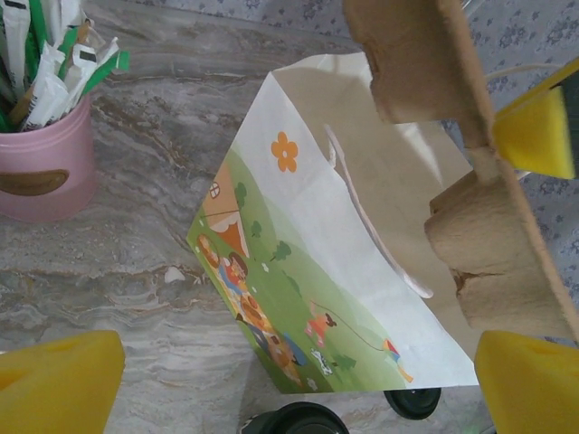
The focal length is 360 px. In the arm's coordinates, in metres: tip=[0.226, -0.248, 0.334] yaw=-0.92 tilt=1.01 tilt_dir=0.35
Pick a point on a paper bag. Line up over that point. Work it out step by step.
Paper bag: pixel (306, 235)
Where the gripper would land: (161, 391)
Gap right in the image ≈ 0.052 m
Gap up in the image ≈ 0.086 m
Image right, in the arm's axes = (cos(yaw), sin(yaw)) = (cos(-0.92), sin(-0.92)) = (0.606, -0.796)
Image up, in the arm's axes = (-sin(yaw), cos(yaw)) = (0.796, 0.606)
Move = gap right * image right + gap up * image up = 0.052 * (0.606, -0.796) + 0.086 * (0.796, 0.606) = (0.100, 0.011) m
Goal = tip + move = (0.226, -0.248) + (0.100, 0.011) = (0.326, -0.237) m
Distance to move = sqrt(0.100^2 + 0.011^2) = 0.101 m
Already lined up (within 0.02 m)? 0.101 >= 0.02, so no
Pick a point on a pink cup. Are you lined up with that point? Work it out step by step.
Pink cup: pixel (47, 163)
Where the gripper would land: (161, 391)
Gap right in the image ≈ -0.128 m
Gap up in the image ≈ 0.159 m
Image right, in the arm's axes = (cos(yaw), sin(yaw)) = (cos(-0.92), sin(-0.92)) = (0.606, -0.796)
Image up, in the arm's axes = (-sin(yaw), cos(yaw)) = (0.796, 0.606)
Move = gap right * image right + gap up * image up = -0.128 * (0.606, -0.796) + 0.159 * (0.796, 0.606) = (0.049, 0.198) m
Goal = tip + move = (0.226, -0.248) + (0.049, 0.198) = (0.275, -0.050) m
Distance to move = sqrt(0.049^2 + 0.198^2) = 0.204 m
Lined up (within 0.02 m)? 0.204 >= 0.02, so no
